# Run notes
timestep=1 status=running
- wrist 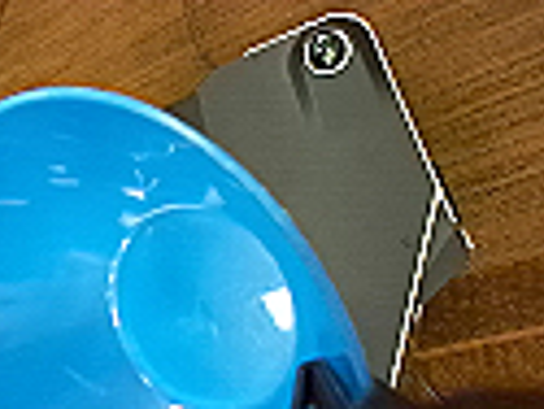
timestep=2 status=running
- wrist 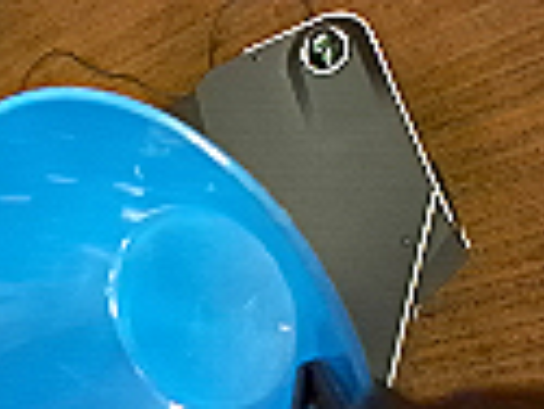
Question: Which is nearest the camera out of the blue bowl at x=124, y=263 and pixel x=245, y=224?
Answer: That would be pixel x=245, y=224.

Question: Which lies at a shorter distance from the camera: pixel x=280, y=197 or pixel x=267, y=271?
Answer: Pixel x=267, y=271 is the nearer one.

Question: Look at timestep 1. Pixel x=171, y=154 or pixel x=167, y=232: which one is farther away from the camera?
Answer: Pixel x=167, y=232, it's more distant.

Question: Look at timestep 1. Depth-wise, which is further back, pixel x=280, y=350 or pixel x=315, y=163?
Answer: Pixel x=315, y=163 is deeper.

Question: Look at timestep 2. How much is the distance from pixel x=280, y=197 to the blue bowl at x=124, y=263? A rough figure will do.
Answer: Estimated: 28 cm.

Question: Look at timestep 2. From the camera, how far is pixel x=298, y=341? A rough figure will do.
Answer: Looks like 15 cm.

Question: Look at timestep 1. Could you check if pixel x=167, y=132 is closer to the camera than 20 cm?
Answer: Yes

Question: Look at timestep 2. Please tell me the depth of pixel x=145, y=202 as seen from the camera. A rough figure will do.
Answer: The camera is 18 cm from pixel x=145, y=202.

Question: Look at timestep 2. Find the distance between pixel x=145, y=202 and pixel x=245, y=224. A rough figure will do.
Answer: It comes to 5 cm.

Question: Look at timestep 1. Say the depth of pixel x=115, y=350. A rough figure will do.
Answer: It's about 18 cm away.

